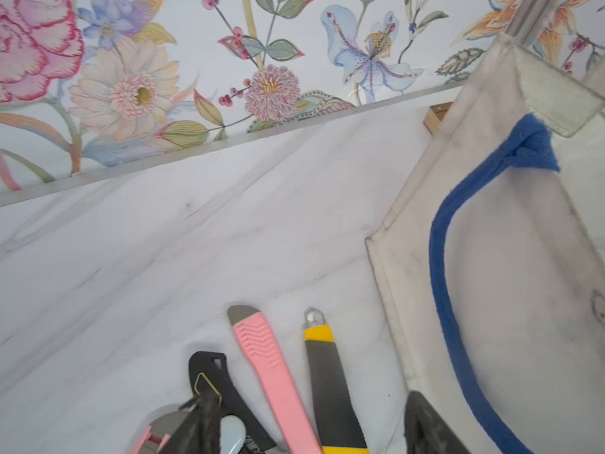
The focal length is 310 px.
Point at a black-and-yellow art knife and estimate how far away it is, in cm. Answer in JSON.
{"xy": [344, 448], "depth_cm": 27.4}
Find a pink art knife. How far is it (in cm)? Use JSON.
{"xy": [252, 329], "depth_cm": 31.9}
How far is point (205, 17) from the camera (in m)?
0.36
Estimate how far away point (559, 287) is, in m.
0.15
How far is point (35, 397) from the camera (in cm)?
28.4
